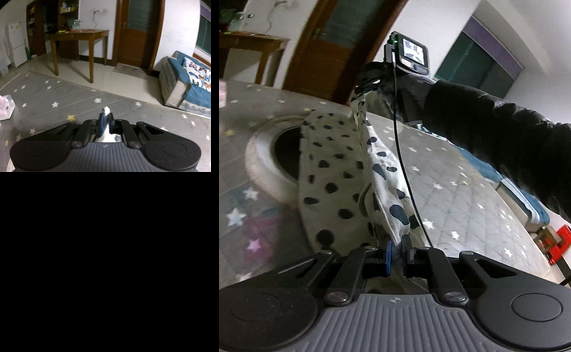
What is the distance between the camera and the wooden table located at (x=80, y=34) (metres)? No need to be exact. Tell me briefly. The wooden table located at (x=80, y=34) sits about 1.1 m away.
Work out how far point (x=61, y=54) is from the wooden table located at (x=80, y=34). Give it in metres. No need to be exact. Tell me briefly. About 1.5 m.
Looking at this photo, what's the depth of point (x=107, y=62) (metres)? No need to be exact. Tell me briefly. Roughly 2.0 m.
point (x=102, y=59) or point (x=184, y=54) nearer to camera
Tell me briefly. Pretty sure it's point (x=184, y=54).
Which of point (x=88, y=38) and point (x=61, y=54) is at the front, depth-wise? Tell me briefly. Looks like point (x=88, y=38).
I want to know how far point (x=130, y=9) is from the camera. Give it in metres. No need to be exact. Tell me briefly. Approximately 1.4 m.
